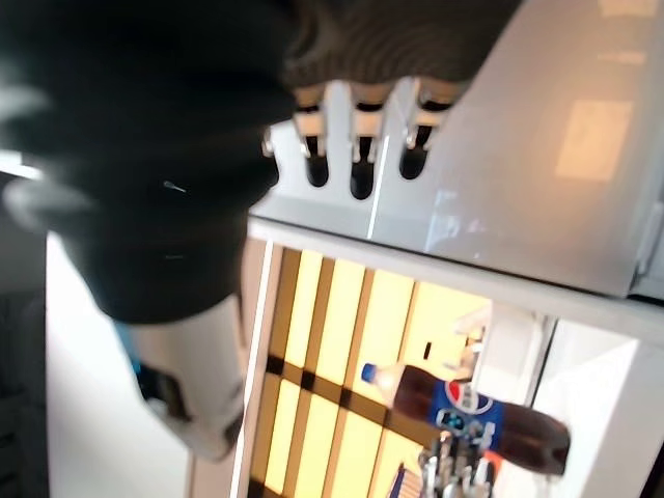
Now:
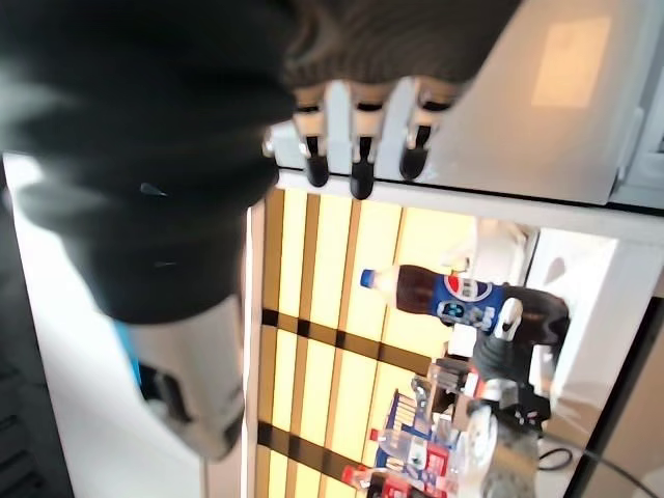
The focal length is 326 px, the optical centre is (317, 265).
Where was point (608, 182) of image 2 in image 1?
[628, 274]
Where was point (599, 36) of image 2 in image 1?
[616, 128]
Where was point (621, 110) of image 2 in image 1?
[641, 202]
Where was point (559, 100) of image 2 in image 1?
[573, 187]
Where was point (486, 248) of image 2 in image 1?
[501, 322]
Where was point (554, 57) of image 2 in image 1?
[568, 145]
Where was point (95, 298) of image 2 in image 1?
on the gripper
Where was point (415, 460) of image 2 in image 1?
out of view
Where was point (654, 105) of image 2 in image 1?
out of view
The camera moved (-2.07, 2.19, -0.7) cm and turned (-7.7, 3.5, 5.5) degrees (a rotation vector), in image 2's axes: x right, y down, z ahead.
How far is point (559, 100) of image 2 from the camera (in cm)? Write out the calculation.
Same point in image 1: (573, 187)
Lens distortion: small
With the camera's turn undone = (573, 187) rotated by (7.7, -3.5, -5.5) degrees = (543, 120)
Shift in y = 120 - 100 = 20 px
Pixels from centre = 120 - 265 = -145 px
Depth = (focal length · move down - pixels from centre · move ahead) / shift = (326 · 2.19 - (-145) · (-0.7)) / 20 = (713.94 - 101.5) / 20 = 612.44 / 20 = 30.6 cm
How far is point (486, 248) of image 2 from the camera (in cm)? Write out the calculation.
Same point in image 1: (501, 322)
Lens distortion: small
With the camera's turn undone = (501, 322) rotated by (7.7, -3.5, -5.5) degrees = (476, 260)
Shift in y = 260 - 248 = 12 px
Pixels from centre = 260 - 265 = -5 px
Depth = (focal length · move down - pixels from centre · move ahead) / shift = (326 · 2.19 - (-5) · (-0.7)) / 12 = (713.94 - 3.5) / 12 = 710.44 / 12 = 59.2 cm
